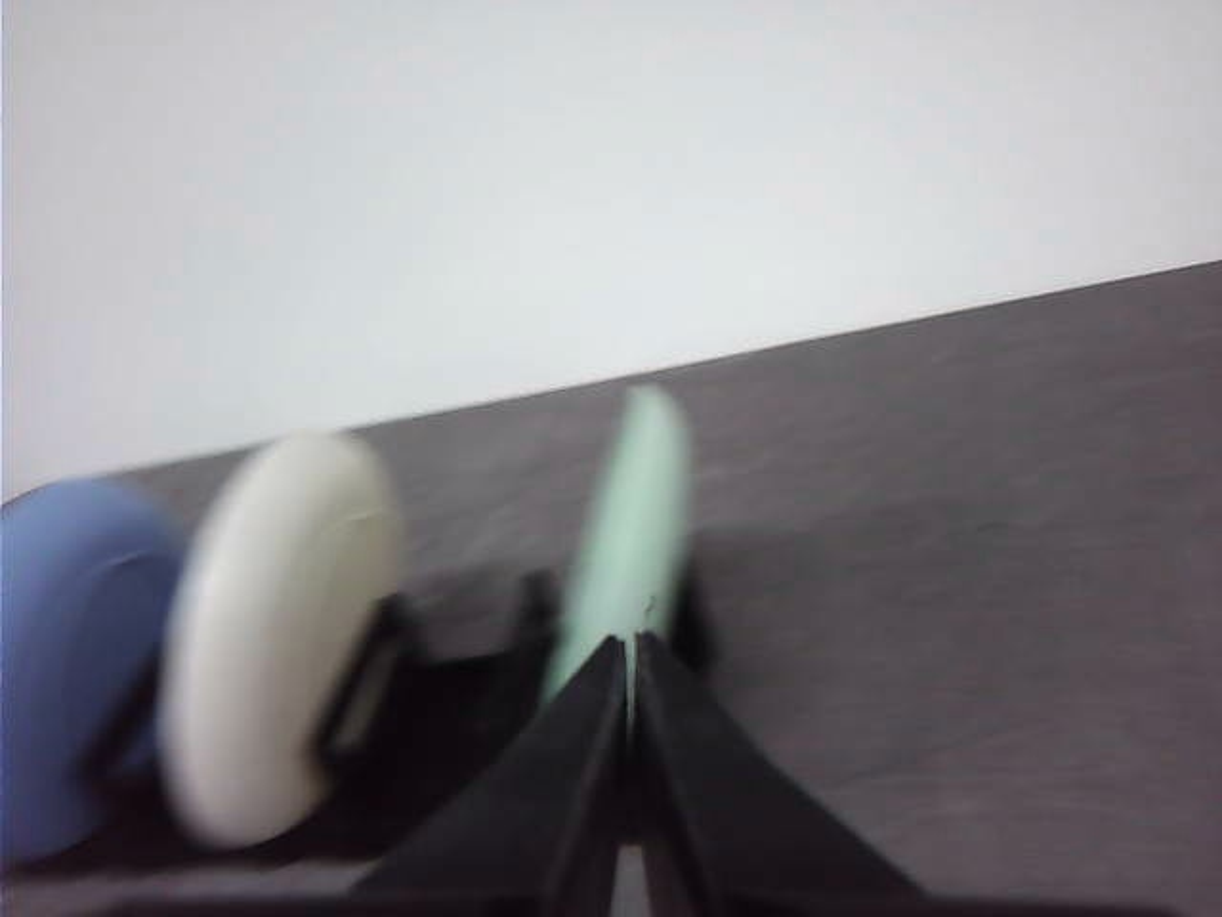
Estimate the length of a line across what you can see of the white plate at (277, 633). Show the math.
True size ≈ 19.0 cm
Edges: (200, 837), (340, 436)
Apparent size = sqrt((340 - 200)^2 + (837 - 436)^2) = 425 px
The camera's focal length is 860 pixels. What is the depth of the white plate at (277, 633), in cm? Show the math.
Depth = focal length * true size / apparent size = 860 * 19.0 / 425 = 38.4 cm
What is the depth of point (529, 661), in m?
0.45
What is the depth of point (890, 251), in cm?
70.5
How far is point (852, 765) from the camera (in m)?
0.39
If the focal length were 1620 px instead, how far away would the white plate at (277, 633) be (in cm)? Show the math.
Depth = focal length * true size / apparent size = 1620 * 19.0 / 425 = 72.4 cm
